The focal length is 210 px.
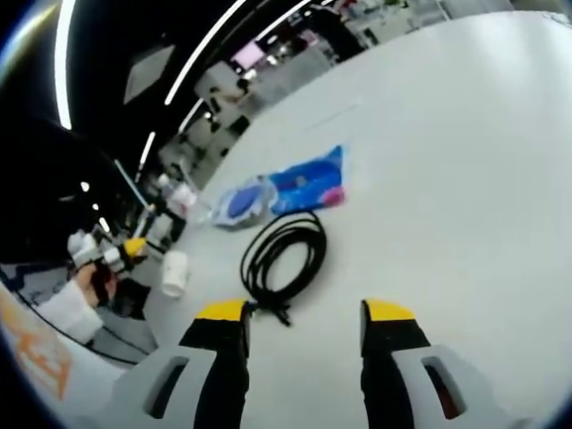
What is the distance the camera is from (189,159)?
4.29 meters

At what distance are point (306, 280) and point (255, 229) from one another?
17.3 cm

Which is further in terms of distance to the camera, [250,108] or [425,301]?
[250,108]

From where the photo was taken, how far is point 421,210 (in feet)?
0.51

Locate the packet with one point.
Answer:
[281, 193]

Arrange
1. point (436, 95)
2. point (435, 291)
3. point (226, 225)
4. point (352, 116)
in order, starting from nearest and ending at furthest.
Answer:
point (435, 291) → point (436, 95) → point (352, 116) → point (226, 225)

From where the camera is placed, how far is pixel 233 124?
11.290ft

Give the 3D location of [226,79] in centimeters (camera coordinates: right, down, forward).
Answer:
(-125.6, -272.2, 351.5)

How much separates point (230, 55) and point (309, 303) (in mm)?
4572

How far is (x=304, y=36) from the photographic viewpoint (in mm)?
2260

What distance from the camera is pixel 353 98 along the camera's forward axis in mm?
402

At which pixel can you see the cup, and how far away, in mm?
[174, 272], 382 mm

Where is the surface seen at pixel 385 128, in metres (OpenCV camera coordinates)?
(0.142, -0.125, 0.261)

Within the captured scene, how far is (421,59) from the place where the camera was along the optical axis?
30.8 cm

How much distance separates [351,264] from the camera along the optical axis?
17.9 centimetres

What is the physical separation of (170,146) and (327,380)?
5.03 m

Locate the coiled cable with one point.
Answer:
(285,255)

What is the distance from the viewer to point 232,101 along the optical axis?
119.18 inches

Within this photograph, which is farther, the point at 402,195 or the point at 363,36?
the point at 363,36

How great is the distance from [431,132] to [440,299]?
0.19 meters
